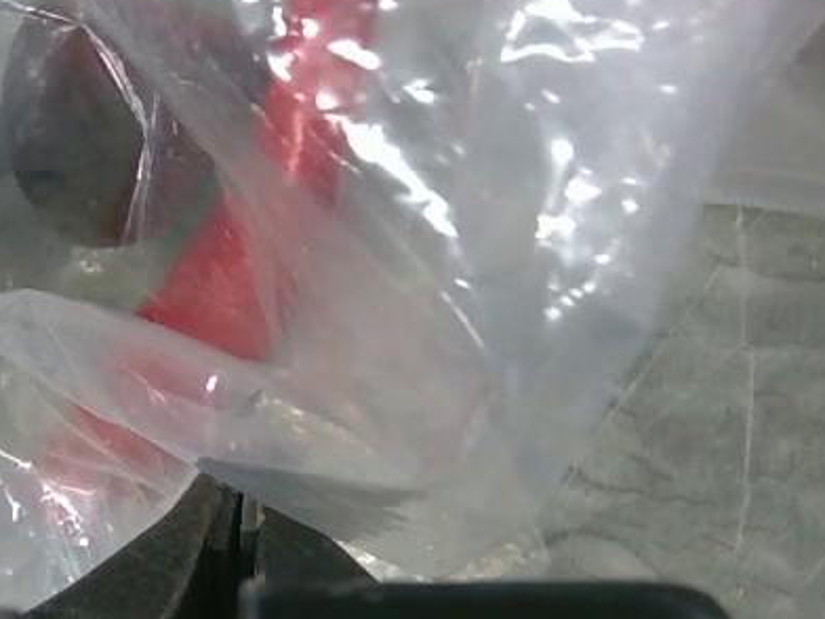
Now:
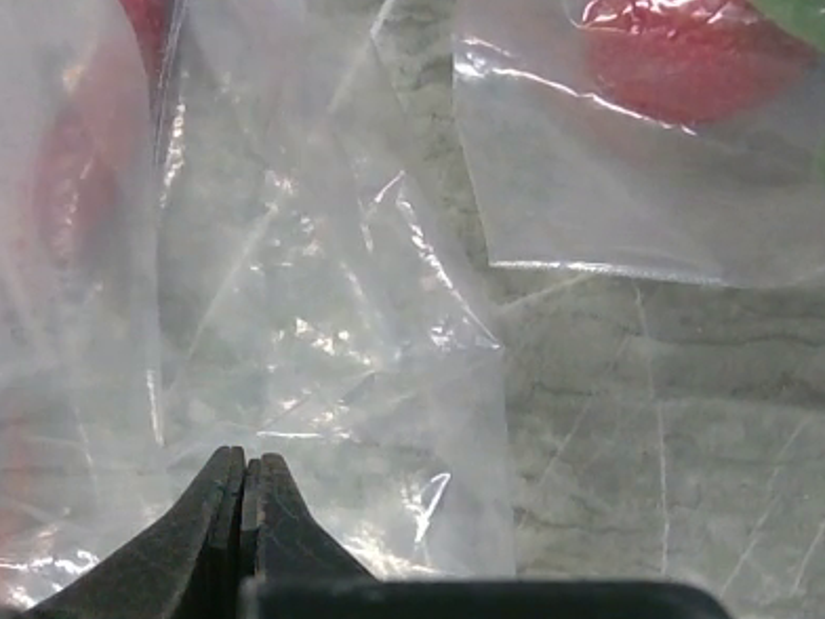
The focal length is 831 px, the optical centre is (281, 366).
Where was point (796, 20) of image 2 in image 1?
out of view
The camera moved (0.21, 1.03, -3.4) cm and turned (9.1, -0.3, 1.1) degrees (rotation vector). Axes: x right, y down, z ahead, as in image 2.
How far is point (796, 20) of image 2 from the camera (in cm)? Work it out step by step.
Match in image 1: out of view, so can't triangulate
Depth ≈ 10.5 cm
